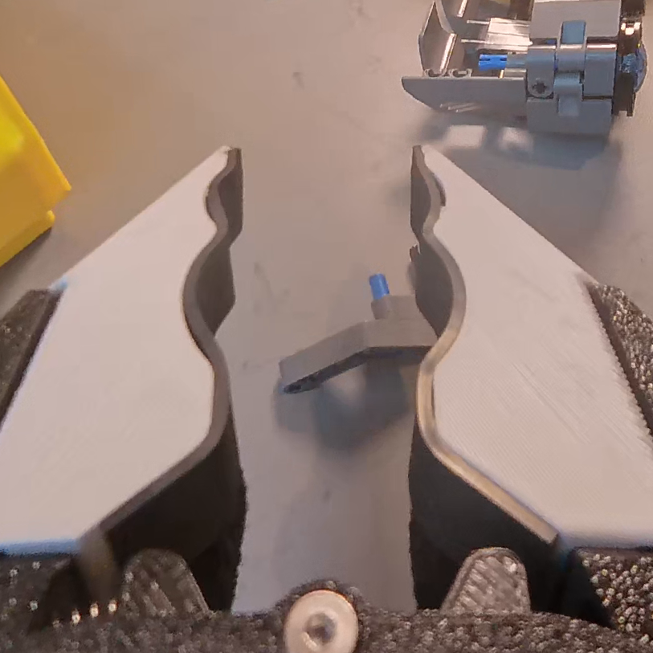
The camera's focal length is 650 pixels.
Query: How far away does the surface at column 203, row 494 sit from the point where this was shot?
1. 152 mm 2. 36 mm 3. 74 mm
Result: 3.
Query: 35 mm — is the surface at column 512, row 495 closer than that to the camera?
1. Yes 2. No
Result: 2.
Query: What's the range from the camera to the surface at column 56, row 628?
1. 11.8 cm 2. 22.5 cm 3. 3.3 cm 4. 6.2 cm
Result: 4.
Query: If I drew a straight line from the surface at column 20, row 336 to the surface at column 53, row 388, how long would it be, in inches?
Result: 0.5 in
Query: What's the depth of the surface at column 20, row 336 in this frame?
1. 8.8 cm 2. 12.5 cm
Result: 1.
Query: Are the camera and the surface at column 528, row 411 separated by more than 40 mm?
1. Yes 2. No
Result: 1.
